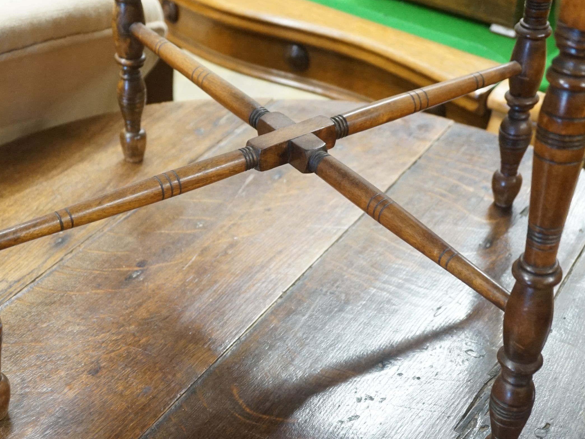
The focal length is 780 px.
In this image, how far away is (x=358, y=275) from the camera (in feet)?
3.04

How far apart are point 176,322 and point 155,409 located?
0.12 meters

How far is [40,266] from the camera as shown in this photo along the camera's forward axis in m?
0.92

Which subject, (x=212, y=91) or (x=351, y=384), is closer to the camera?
(x=351, y=384)

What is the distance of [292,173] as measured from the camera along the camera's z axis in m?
1.11

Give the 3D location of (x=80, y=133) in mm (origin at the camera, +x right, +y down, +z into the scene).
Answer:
(-316, -128, 1167)

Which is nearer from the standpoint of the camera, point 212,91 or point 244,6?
point 212,91

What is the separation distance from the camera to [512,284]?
2.98 feet

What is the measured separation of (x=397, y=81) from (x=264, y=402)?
3.32 feet

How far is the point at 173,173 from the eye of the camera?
748mm

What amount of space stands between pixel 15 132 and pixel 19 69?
0.13 metres

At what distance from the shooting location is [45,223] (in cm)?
70

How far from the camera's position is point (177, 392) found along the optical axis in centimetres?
76

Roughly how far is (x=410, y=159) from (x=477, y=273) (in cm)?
47

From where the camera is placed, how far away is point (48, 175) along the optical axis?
107 cm

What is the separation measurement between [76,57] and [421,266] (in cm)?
59

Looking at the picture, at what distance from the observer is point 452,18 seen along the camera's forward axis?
1773 millimetres

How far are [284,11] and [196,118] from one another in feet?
1.90

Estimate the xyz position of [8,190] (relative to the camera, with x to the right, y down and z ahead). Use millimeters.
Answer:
(-377, -39, 1033)

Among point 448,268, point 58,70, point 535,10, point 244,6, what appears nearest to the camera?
point 448,268

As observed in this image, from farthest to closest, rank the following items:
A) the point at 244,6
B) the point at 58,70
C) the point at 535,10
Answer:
the point at 244,6
the point at 58,70
the point at 535,10

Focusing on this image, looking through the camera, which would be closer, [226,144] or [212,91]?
[212,91]

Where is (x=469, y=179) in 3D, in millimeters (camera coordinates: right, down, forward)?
(247, -56, 1101)
